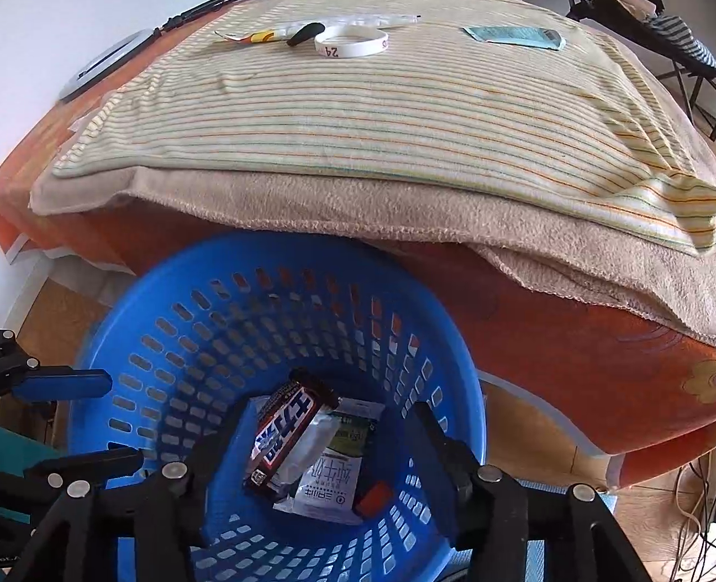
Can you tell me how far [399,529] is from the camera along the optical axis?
186 mm

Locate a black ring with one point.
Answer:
[303, 32]

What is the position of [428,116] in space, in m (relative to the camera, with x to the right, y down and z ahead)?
(0.040, -0.094, 0.164)

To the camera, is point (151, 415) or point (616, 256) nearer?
point (616, 256)

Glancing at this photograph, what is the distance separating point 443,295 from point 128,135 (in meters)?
0.263

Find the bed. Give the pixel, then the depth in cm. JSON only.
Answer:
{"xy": [380, 114], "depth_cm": 16.8}

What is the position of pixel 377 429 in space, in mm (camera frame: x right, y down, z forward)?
(24, 153, 354)

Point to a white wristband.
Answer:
(349,43)

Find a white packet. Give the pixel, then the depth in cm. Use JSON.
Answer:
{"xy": [333, 477], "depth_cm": 31.8}

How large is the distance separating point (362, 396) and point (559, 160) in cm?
30.9

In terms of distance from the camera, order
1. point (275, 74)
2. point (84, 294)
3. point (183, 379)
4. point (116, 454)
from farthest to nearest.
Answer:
point (84, 294), point (183, 379), point (275, 74), point (116, 454)

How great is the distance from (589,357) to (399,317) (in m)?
0.121

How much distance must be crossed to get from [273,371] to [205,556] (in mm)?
219

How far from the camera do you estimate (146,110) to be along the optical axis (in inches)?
8.70

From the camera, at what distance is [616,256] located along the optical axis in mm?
119

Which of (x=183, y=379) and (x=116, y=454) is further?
(x=183, y=379)

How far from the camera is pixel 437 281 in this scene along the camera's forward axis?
0.171 metres

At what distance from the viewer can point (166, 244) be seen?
10.09 inches

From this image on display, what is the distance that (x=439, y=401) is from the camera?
7.13 inches

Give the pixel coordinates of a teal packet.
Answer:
[512,35]

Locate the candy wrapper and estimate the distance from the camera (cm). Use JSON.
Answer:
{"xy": [283, 439], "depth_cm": 33.1}

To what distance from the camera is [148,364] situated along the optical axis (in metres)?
0.224

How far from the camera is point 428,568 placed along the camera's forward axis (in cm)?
10.6
